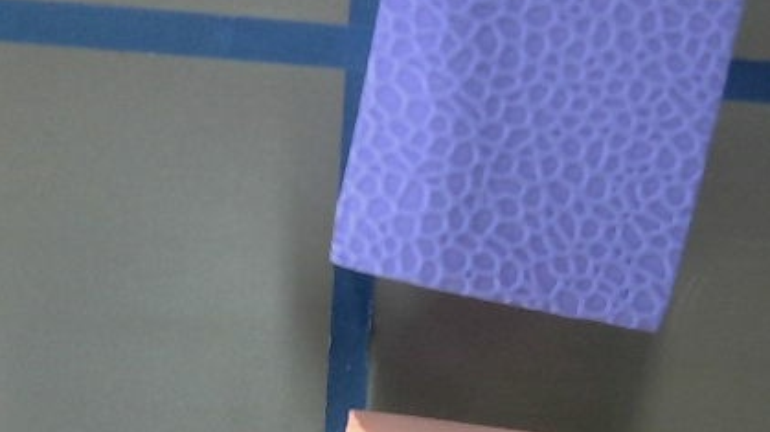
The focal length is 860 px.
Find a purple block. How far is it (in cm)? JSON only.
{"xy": [546, 76], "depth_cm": 14.1}
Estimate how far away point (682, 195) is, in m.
0.145
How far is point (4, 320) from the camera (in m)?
0.206
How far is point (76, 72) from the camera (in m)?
0.197
